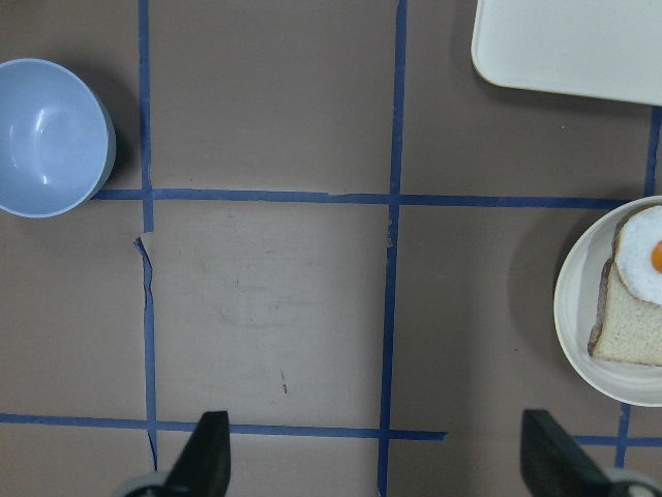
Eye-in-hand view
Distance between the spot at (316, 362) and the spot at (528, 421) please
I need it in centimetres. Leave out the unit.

35.8

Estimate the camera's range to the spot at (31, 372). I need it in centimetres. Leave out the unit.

49.4

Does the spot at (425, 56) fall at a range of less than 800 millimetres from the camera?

Yes

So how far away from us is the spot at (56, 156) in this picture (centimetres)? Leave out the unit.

45.9

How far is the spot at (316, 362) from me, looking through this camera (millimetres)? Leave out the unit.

484

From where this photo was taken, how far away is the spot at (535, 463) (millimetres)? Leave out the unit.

135

